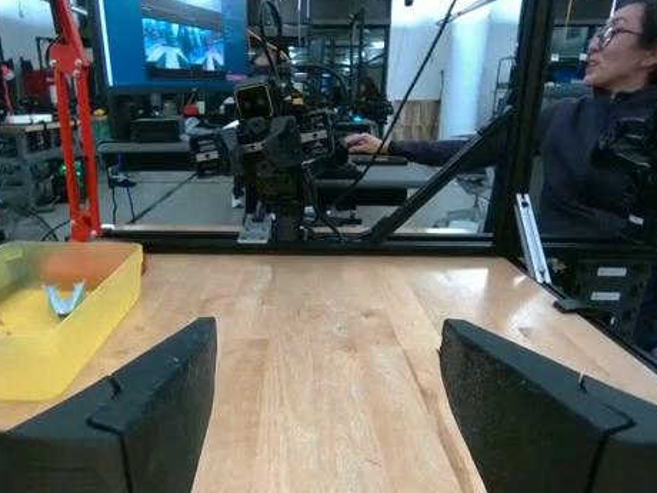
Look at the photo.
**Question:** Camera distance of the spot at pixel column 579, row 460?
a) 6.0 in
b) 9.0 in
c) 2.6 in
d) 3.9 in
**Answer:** c

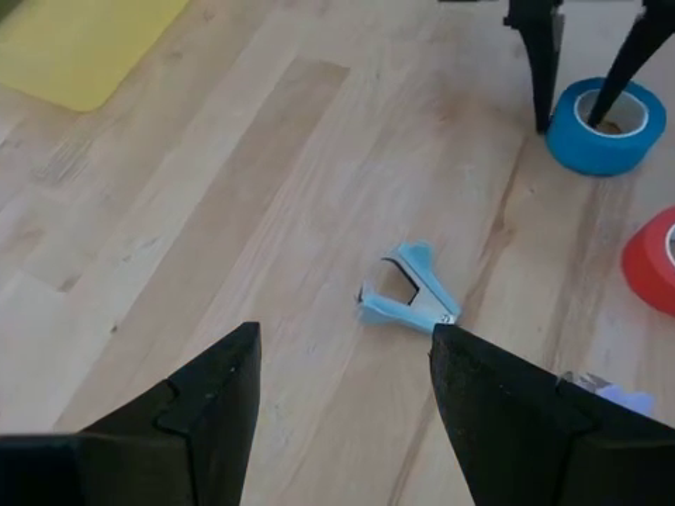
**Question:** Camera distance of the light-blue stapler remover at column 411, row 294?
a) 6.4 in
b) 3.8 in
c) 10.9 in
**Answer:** c

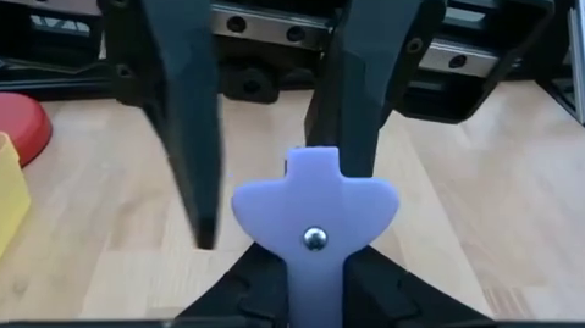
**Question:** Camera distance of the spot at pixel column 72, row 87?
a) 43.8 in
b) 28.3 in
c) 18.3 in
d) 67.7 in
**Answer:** c

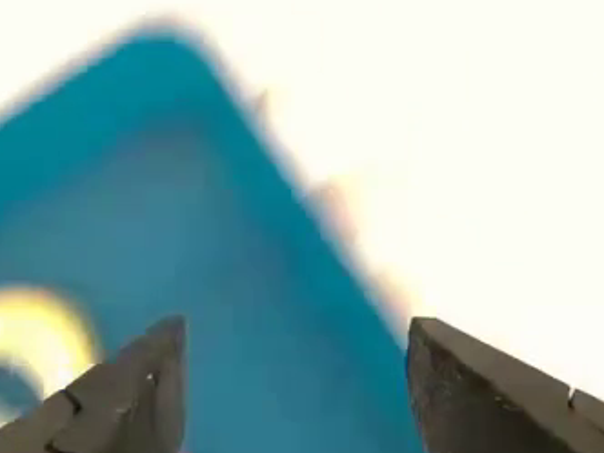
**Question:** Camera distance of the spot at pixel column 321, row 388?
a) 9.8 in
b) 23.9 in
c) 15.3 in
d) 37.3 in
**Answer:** a

